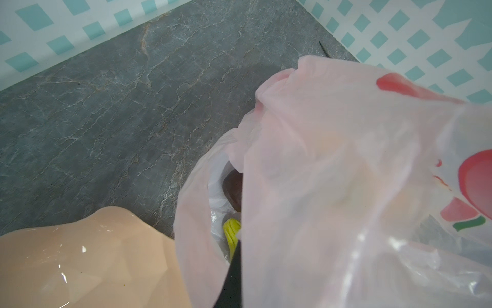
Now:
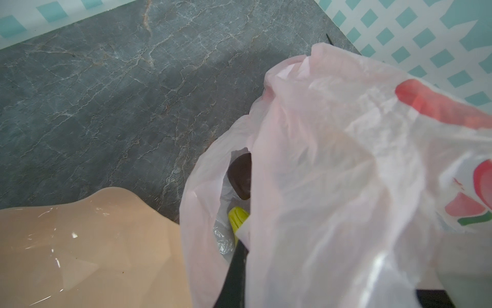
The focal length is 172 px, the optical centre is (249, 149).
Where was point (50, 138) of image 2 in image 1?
[58, 161]
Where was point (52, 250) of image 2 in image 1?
[59, 266]
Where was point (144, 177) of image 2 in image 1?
[143, 194]
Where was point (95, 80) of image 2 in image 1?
[98, 105]
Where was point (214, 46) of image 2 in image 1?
[208, 64]
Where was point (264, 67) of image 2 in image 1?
[257, 80]
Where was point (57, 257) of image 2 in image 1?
[64, 272]
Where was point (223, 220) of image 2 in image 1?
[218, 232]
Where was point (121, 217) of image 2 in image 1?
[121, 233]
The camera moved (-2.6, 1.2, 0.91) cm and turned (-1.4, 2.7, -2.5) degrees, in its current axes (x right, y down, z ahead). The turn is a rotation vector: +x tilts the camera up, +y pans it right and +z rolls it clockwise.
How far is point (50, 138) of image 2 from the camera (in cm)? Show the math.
In image 1: (58, 161)
Lens distortion: small
Without the rotation = (58, 161) rotated by (1.4, -2.7, 2.5) degrees = (39, 148)
Disparity in x = 39 - 50 = -11 px
Pixels from centre = 39 - 249 = -210 px
Depth = (focal length · move right - pixels from centre · move ahead) / disparity = (172 · (-2.6) - (-210) · 0.91) / (-11) = (-447.2 - (-191.1)) / (-11) = -256.1 / (-11) = 23.3 cm
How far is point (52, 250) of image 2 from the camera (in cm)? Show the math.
In image 1: (59, 266)
Lens distortion: small, but non-square pixels can throw off triangulation
Estimated depth ≈ 18.7 cm
